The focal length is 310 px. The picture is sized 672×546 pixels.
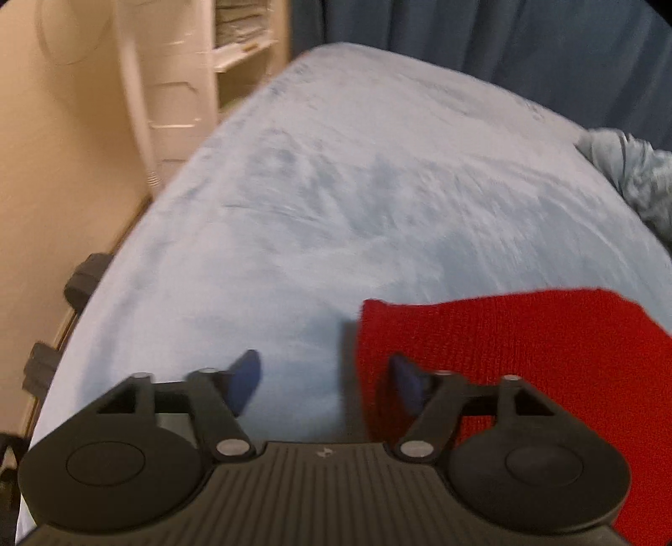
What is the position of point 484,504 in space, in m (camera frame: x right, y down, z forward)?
(0.028, 0.040, 0.040)

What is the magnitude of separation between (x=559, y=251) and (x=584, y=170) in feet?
1.483

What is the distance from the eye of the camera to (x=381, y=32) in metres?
0.769

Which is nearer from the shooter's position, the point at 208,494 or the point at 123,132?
the point at 208,494

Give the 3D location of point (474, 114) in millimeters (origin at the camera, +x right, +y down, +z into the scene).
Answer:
(315, -355, 546)

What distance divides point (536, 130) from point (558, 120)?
0.323 m

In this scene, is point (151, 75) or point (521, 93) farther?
point (521, 93)

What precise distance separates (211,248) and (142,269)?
60 millimetres

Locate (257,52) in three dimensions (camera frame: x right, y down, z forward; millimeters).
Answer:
(-208, -675, 724)

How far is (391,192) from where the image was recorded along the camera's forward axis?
309mm

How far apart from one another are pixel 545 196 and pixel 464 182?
0.160 meters

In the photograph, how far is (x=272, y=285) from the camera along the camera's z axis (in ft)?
0.716

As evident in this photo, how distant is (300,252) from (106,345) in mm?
163

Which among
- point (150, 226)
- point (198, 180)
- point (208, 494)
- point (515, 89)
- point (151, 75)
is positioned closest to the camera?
point (208, 494)

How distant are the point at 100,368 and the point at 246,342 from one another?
0.108 metres

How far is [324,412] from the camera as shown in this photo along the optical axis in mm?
168

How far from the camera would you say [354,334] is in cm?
20.3

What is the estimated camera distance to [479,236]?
287mm

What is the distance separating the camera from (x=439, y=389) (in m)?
0.089

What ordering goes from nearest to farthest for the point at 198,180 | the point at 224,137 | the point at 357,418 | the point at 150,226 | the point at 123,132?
the point at 357,418 < the point at 150,226 < the point at 198,180 < the point at 224,137 < the point at 123,132

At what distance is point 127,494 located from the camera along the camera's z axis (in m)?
0.038

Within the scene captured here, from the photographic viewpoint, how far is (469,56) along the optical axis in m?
0.772

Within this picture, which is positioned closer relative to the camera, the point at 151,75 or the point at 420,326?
the point at 420,326
